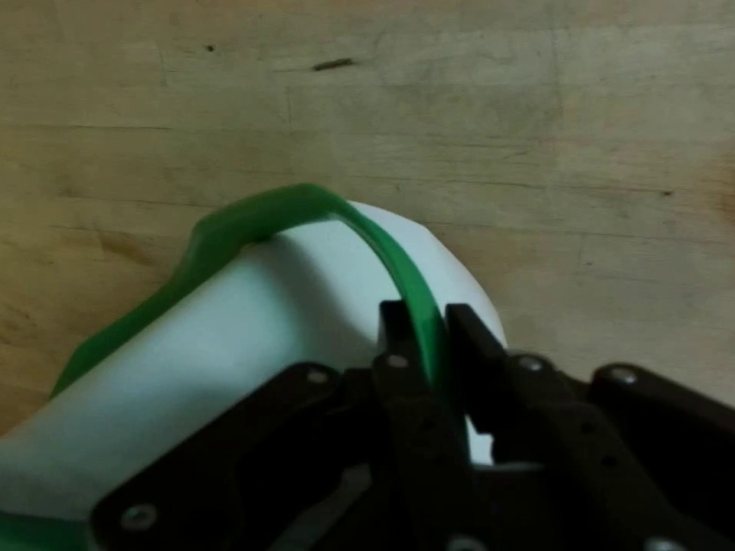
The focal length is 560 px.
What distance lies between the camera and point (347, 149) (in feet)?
0.957

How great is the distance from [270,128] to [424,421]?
23.1cm

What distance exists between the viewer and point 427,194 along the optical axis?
29.3 cm

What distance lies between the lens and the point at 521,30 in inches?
9.73

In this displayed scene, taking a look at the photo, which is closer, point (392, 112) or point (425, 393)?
point (425, 393)

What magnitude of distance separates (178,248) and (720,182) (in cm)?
29.0

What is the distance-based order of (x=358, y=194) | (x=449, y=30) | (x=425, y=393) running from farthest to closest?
(x=358, y=194) > (x=449, y=30) > (x=425, y=393)

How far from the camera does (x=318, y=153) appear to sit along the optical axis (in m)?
0.297

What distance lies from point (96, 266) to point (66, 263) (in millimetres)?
25

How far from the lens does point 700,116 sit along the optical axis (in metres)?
0.248

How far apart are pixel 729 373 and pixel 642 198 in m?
0.107

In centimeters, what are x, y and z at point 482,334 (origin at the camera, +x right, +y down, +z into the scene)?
(2.9, 1.5, 14.7)

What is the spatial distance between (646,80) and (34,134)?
0.337 metres

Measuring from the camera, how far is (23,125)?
33.6 cm

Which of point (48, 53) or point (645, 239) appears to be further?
point (48, 53)

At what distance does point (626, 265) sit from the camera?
28.6 centimetres

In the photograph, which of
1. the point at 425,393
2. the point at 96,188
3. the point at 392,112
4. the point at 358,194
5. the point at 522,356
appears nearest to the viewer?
the point at 425,393

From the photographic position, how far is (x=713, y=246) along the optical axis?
0.894 ft

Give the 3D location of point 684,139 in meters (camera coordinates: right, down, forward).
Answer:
(0.136, -0.058, 0.253)

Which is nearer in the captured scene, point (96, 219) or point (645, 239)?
point (645, 239)

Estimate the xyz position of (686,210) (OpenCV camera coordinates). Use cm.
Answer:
(14.4, -2.9, 26.7)

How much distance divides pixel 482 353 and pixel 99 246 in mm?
313

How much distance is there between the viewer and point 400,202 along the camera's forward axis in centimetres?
29.9
